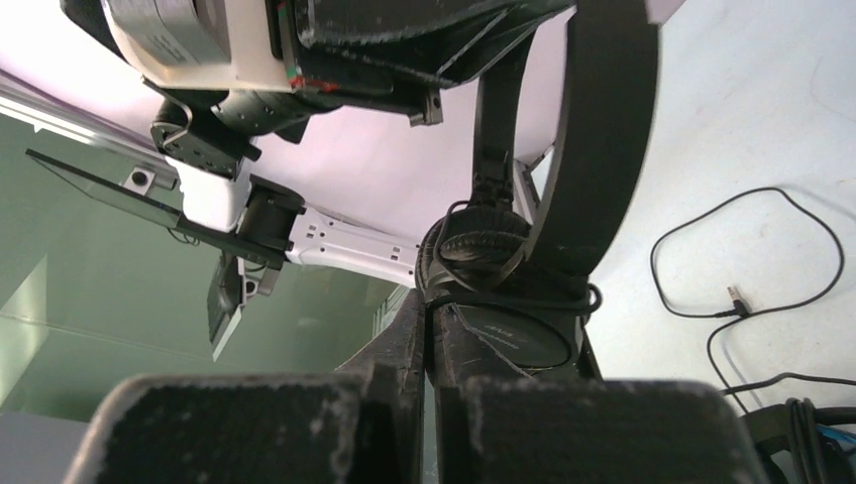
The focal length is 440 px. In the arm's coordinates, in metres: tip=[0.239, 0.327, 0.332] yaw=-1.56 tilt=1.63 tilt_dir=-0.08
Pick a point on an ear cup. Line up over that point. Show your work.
Ear cup: at (489, 231)
Going straight down, the gripper lands at: (830, 448)
Offset right in the image ≈ -0.014 m
Offset up in the image ≈ 0.069 m
Image right, in the arm's axes = (cos(yaw), sin(yaw)) = (cos(-1.56), sin(-1.56)) = (0.011, -1.000)
Image up, in the arm's axes = (-sin(yaw), cos(yaw)) = (1.000, 0.011)
Move = offset right * image right + offset up * image up = -0.014 * (0.011, -1.000) + 0.069 * (1.000, 0.011) = (0.069, 0.015) m
Target = tip + move = (0.239, 0.327) + (0.069, 0.015) = (0.308, 0.342) m
Length of the move = sqrt(0.069^2 + 0.015^2) = 0.071 m
Already lined up (within 0.02 m)? 0.071 >= 0.02, so no
